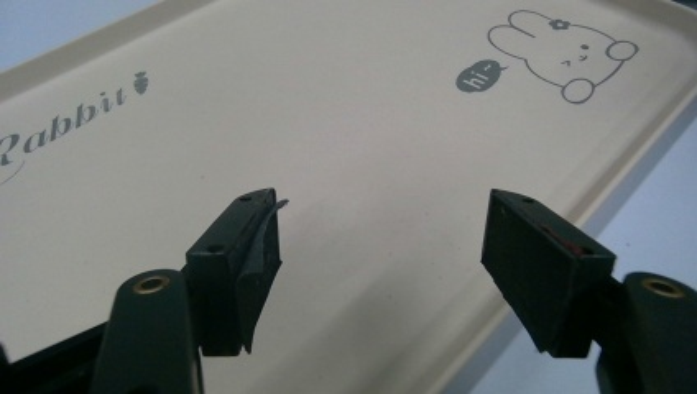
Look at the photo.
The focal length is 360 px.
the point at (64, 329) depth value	17 cm
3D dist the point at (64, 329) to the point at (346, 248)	14 cm
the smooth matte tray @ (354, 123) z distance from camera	22 cm
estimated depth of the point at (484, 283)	17 cm
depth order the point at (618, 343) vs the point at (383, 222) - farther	the point at (383, 222)
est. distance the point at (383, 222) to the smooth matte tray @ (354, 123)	7 cm
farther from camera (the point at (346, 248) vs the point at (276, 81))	the point at (276, 81)
